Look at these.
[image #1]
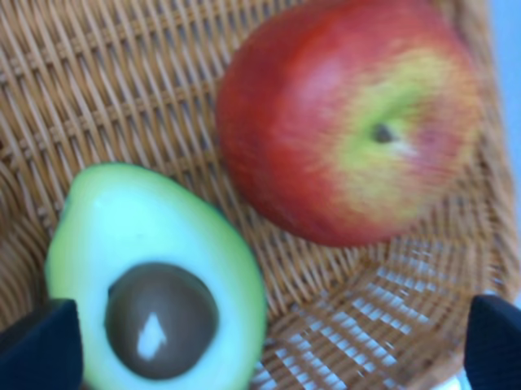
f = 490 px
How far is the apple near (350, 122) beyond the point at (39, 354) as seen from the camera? about 2.9 cm
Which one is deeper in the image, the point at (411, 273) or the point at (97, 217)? the point at (411, 273)
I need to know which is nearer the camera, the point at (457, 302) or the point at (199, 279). the point at (199, 279)
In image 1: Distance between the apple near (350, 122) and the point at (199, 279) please about 6.2 cm
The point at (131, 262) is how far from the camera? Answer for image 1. about 14.1 cm
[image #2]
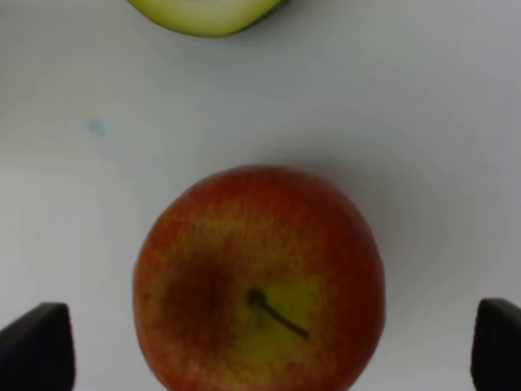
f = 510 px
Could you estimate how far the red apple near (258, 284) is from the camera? about 14.1 cm
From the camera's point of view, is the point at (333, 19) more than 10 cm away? yes
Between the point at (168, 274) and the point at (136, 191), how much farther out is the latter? about 7.0 cm
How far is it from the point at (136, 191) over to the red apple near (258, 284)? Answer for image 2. about 9.1 cm
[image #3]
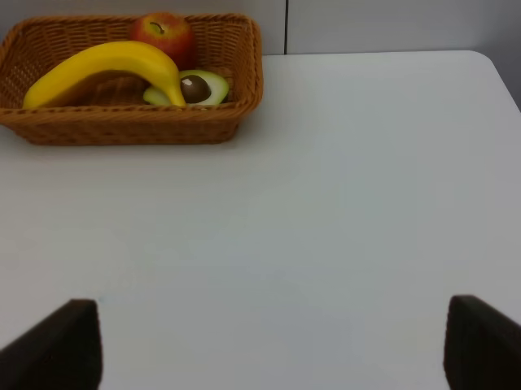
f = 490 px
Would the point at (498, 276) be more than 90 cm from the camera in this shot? no
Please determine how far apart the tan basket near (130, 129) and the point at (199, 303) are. about 19.4 cm
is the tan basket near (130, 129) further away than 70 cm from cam no
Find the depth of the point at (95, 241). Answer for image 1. about 13.8 cm
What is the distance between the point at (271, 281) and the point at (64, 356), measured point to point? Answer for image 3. about 30.7 cm
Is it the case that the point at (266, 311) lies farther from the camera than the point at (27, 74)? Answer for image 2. no
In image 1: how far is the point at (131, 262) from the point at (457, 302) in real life about 13.8 cm
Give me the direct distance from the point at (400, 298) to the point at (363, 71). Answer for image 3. about 31.5 cm
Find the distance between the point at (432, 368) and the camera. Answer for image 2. about 20.2 cm
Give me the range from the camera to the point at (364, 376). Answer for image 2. about 20.6 cm
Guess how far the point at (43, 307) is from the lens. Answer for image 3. about 38.4 cm
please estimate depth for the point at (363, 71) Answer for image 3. about 60.0 cm
